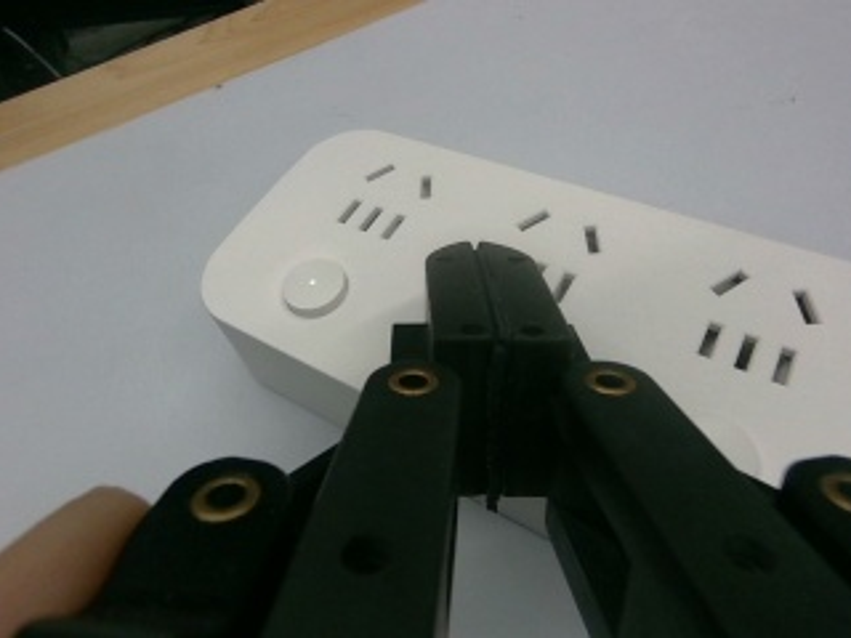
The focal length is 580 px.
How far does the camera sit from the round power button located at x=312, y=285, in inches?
around 5.1 inches
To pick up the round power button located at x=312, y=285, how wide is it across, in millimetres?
around 15 millimetres
